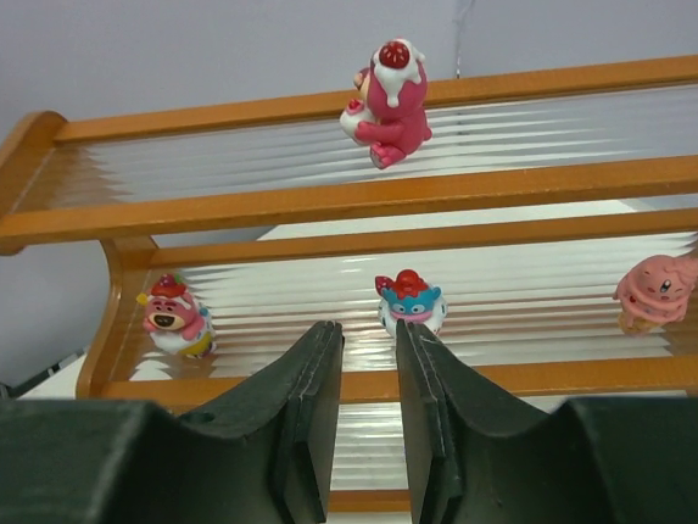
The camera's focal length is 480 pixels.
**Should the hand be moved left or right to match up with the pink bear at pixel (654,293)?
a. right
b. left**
a

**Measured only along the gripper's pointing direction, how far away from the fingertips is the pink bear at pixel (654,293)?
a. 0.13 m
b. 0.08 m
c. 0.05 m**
b

